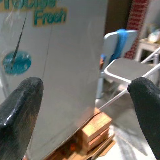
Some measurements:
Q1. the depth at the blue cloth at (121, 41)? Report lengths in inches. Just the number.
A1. 40.9

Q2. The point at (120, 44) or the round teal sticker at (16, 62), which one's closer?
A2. round teal sticker at (16, 62)

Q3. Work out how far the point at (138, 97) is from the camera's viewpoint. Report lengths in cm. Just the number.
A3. 9.0

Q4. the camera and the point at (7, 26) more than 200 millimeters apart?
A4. yes

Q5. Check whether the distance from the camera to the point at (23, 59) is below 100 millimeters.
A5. no

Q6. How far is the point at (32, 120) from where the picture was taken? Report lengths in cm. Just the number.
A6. 7.9

